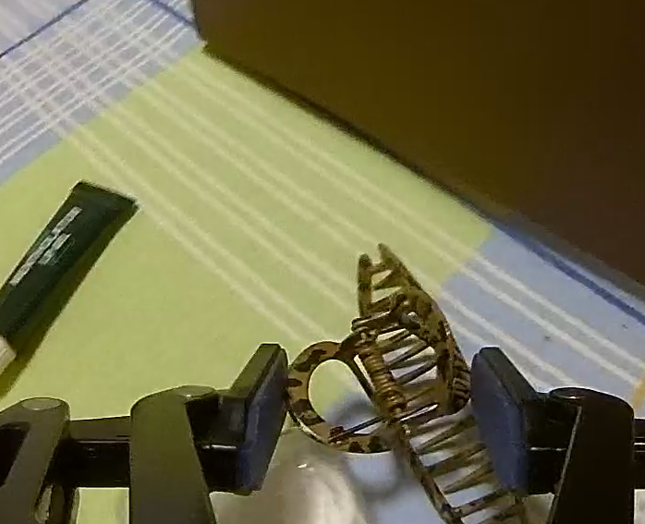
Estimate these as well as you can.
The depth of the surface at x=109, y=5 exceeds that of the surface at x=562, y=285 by 8.4 cm.
